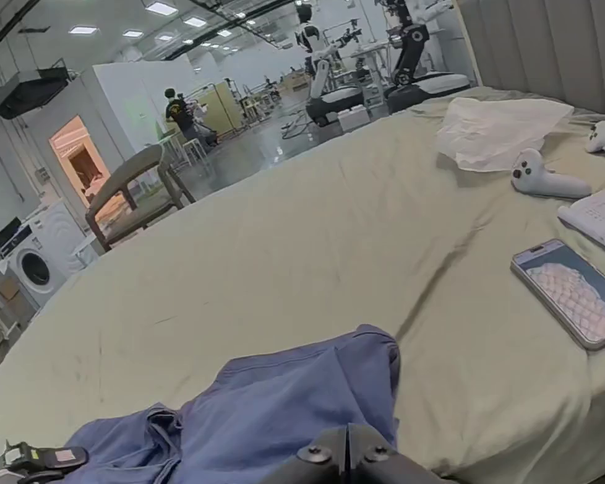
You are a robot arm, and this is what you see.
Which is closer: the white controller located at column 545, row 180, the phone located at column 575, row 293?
the phone
